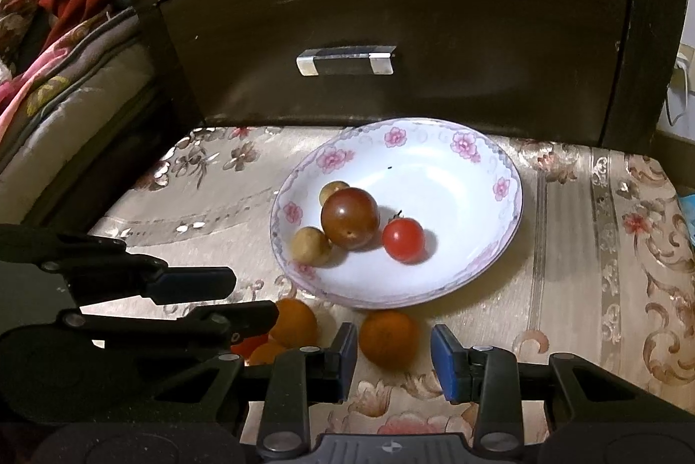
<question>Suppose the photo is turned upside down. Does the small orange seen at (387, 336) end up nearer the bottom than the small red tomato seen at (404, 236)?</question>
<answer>no</answer>
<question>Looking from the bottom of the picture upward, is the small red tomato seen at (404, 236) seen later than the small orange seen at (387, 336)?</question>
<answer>yes</answer>
